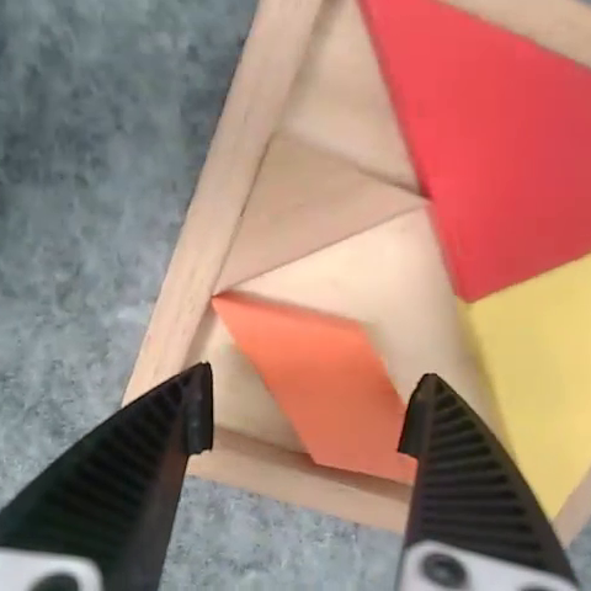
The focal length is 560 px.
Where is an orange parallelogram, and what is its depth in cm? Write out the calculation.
Position in the image: (333, 388)
Endpoints: (282, 410), (374, 349)
Span in the image = sqrt((374 - 282)^2 + (410 - 349)^2) = 110 px
Real span ≈ 2.5 cm
Depth = focal length * real span / span in the image = 560 * 2.5 / 110 = 12.7 cm
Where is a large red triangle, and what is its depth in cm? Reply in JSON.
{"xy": [511, 148], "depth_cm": 11.1}
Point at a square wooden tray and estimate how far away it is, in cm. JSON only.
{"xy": [217, 209], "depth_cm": 11.6}
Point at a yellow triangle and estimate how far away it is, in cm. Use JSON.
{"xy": [560, 371], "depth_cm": 12.5}
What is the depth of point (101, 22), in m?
0.10
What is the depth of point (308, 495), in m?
0.14
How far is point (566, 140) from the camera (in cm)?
11.0
